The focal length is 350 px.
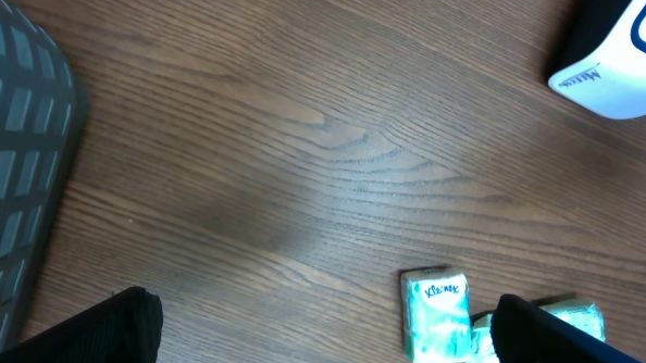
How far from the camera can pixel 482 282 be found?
1.050 feet

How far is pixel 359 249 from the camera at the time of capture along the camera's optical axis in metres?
0.303

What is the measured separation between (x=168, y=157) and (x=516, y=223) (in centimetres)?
30.8

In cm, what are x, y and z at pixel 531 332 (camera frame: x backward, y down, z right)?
(-7.9, 3.4, 4.7)

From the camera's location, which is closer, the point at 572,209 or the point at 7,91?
the point at 7,91

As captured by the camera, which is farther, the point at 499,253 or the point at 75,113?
the point at 499,253

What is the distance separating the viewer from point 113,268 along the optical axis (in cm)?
27.6

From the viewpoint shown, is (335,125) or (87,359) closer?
(87,359)

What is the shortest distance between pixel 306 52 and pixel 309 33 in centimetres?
1.6

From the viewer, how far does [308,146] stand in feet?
0.961

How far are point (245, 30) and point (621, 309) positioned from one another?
437mm

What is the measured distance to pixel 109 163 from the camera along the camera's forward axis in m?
0.273

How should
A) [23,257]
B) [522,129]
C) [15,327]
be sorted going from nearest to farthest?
[23,257] → [15,327] → [522,129]

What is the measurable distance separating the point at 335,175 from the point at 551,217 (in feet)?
0.687

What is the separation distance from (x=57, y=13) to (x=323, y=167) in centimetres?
23.2

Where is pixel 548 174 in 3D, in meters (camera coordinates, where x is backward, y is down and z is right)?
(-0.324, -0.007, 0.209)

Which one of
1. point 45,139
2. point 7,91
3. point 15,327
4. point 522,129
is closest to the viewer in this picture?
point 7,91

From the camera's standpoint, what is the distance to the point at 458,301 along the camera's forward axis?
284mm

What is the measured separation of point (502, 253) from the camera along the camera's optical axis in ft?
1.055

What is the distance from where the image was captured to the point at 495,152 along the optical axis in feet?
1.037

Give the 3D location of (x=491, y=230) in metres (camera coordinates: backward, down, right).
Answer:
(-0.319, 0.045, 0.153)

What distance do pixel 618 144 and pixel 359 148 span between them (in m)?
0.254

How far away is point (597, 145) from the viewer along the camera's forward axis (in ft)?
1.083
